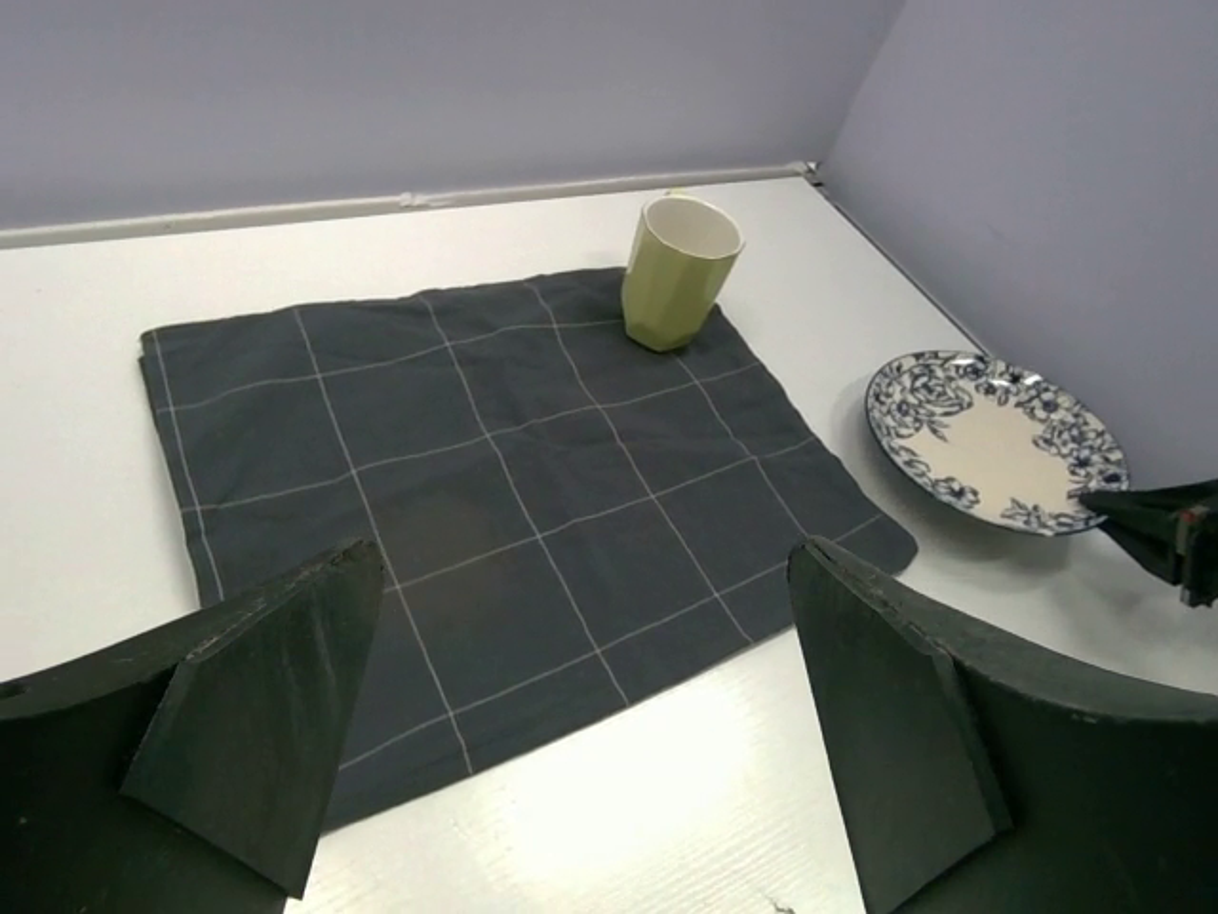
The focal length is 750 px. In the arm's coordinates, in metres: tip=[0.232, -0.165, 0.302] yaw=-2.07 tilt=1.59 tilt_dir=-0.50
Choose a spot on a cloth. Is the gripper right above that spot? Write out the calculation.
Cloth: pixel (585, 503)
Going straight down, the gripper lands at: (463, 872)
Gap right in the image: about 0.055 m
Gap up in the image: about 0.234 m
Image right, in the arm's axes = (cos(yaw), sin(yaw)) = (cos(-2.07), sin(-2.07)) = (-0.479, -0.878)
Image up, in the arm's axes = (-sin(yaw), cos(yaw)) = (0.878, -0.479)
Move = gap right * image right + gap up * image up = 0.055 * (-0.479, -0.878) + 0.234 * (0.878, -0.479) = (0.179, -0.160) m
Goal = tip + move = (0.232, -0.165) + (0.179, -0.160) = (0.411, -0.325) m
Length of the move = sqrt(0.179^2 + (-0.160)^2) = 0.240 m
Lined up (within 0.02 m)? 0.240 >= 0.02, so no
